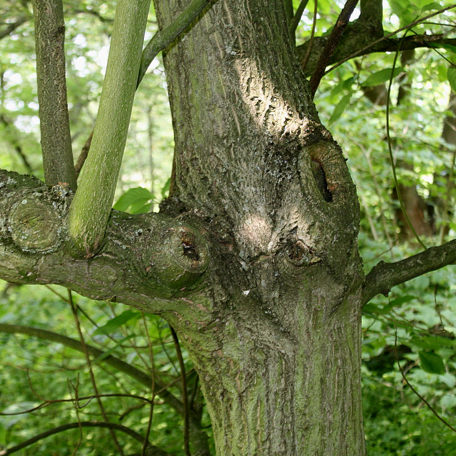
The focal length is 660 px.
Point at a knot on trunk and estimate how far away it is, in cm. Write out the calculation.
Location: (178, 257)
Edges: (156, 275), (202, 237)
Span in pixels = sqrt((202 - 156)**2 + (275 - 237)**2) = 60 px
Physical span ~ 8.2 cm
Depth = focal length * physical span / span in pixels = 660 * 8.2 / 60 = 90.2 cm
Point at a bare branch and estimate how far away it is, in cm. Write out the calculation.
Location: (83, 154)
Edges: (76, 178), (92, 129)
Span in pixels = sqrt((92 - 76)**2 + (178 - 129)**2) = 52 px
Physical span ~ 9.0 cm
Depth = focal length * physical span / span in pixels = 660 * 9.0 / 52 = 114.2 cm
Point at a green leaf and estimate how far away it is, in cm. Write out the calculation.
Location: (117, 322)
Edges: (94, 335), (138, 312)
Span in pixels = sqrt((138 - 94)**2 + (335 - 312)**2) = 50 px
Physical span ~ 8.7 cm
Depth = focal length * physical span / span in pixels = 660 * 8.7 / 50 = 114.8 cm
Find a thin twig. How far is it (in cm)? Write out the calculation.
Location: (390, 149)
Edges: (403, 36), (423, 248)
Span in pixels = sqrt((423 - 403)**2 + (248 - 36)**2) = 213 px
Physical span ~ 40.1 cm
Depth = focal length * physical span / span in pixels = 660 * 40.1 / 213 = 124.3 cm
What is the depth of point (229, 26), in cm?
101.7
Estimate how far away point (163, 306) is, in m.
0.950
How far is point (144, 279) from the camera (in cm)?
91.5
